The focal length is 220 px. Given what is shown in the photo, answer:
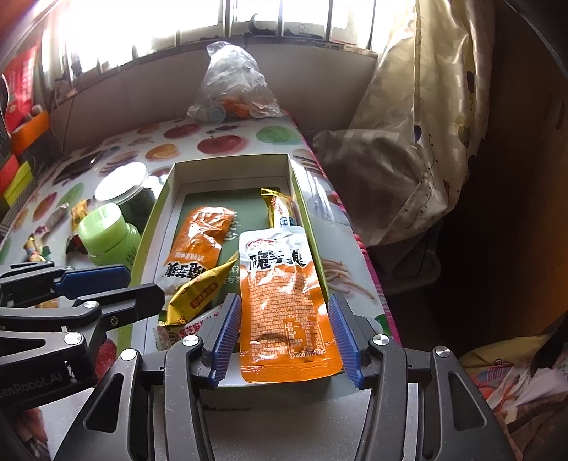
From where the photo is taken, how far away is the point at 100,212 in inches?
5.74

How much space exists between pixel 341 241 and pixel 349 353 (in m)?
0.148

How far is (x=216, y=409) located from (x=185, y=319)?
68mm

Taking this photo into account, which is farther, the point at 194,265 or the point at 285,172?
the point at 285,172

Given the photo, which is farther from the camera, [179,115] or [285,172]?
[179,115]

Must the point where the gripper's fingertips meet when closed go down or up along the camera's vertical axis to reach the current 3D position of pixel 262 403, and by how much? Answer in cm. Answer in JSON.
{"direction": "down", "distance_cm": 7.3}

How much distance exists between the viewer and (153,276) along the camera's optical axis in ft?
0.573

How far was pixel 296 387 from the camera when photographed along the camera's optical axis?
12.6 centimetres

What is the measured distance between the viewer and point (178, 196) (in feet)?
0.818

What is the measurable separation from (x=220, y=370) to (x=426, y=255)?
0.652 m

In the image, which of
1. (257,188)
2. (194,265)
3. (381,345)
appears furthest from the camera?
(257,188)

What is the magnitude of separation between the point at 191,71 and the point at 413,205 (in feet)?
2.218

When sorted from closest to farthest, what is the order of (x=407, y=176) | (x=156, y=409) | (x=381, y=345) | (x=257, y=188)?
(x=381, y=345)
(x=156, y=409)
(x=257, y=188)
(x=407, y=176)

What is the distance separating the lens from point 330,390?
0.123 m

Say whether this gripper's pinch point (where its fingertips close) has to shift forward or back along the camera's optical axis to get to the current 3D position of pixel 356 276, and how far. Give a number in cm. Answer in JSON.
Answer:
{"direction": "forward", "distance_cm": 5.9}

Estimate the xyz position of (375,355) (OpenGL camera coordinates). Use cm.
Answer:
(3.6, -4.4, -7.1)

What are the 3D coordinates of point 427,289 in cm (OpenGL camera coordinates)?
(53.9, -18.1, -67.0)

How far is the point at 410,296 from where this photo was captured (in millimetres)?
682

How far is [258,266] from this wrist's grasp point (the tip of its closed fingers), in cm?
3.3

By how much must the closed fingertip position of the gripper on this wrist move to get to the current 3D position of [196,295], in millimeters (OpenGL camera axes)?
(-62, -2, -14)

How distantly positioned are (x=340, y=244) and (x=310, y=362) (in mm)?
132

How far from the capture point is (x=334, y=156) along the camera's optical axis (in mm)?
553

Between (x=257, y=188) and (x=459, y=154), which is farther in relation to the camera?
(x=459, y=154)

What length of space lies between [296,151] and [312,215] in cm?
15.7

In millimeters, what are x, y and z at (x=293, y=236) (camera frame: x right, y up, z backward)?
(8, 4, -170)

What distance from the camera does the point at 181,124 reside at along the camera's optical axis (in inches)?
17.68

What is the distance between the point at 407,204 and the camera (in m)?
0.457
